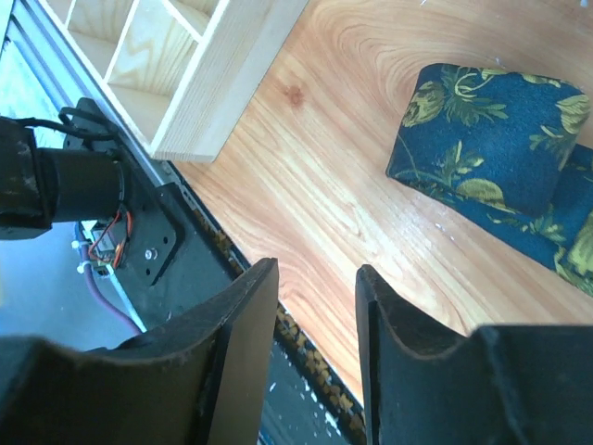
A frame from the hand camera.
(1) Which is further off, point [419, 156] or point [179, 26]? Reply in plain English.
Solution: I think point [179, 26].
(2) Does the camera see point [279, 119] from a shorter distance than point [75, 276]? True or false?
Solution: true
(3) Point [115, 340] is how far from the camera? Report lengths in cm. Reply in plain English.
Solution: About 41.0 cm.
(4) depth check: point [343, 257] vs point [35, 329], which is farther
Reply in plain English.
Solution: Point [35, 329] is deeper.
